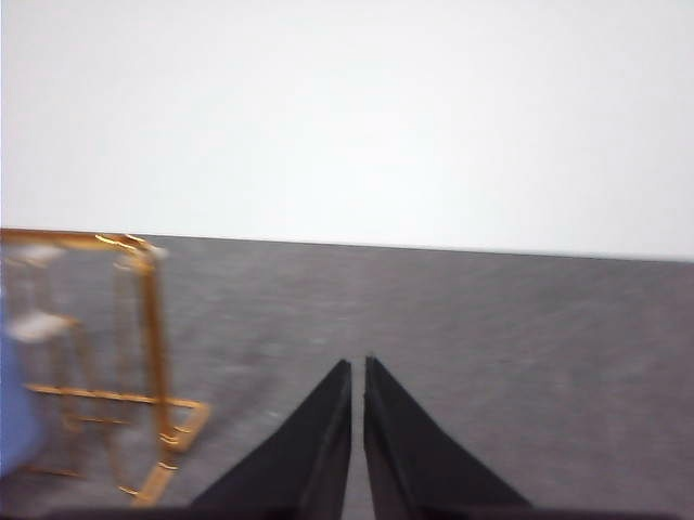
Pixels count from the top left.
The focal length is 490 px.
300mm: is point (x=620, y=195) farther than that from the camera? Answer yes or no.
yes
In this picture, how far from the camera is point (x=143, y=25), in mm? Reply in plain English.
The distance between the lens and point (x=143, y=25) is 678mm.
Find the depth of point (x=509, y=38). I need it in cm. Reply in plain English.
Point (x=509, y=38) has a depth from the camera of 62.9cm.
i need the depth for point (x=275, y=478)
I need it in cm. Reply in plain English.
The camera is separated from point (x=275, y=478) by 7.3cm.
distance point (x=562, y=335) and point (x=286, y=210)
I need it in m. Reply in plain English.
In the real scene, point (x=562, y=335) and point (x=286, y=210) are separated by 0.428m, point to point.
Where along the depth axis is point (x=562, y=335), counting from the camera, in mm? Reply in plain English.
Point (x=562, y=335) appears at a camera distance of 519mm.
